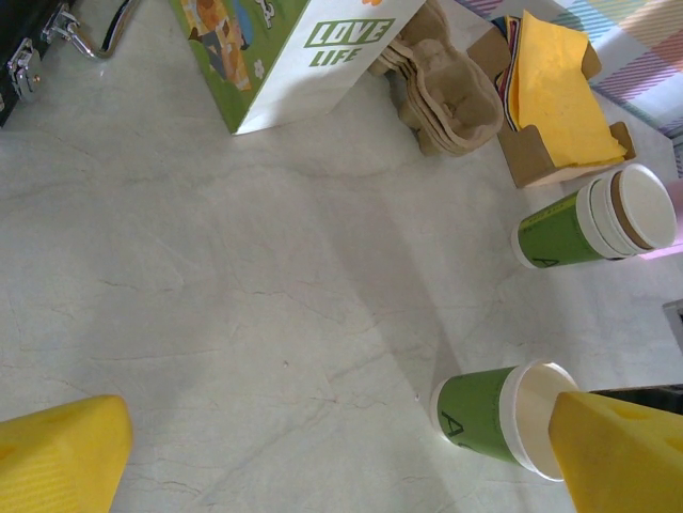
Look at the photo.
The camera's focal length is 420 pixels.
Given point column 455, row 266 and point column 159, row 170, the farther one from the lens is point column 455, row 266.
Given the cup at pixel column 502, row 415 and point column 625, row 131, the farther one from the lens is point column 625, row 131.
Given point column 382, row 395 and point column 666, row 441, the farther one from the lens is point column 382, row 395.
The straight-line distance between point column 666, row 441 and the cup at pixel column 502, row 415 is 27 centimetres.
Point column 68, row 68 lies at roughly 32 centimetres from the camera.
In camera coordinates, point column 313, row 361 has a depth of 36 centimetres.
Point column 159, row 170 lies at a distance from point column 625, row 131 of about 64 centimetres.
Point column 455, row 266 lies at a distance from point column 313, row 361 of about 20 centimetres.
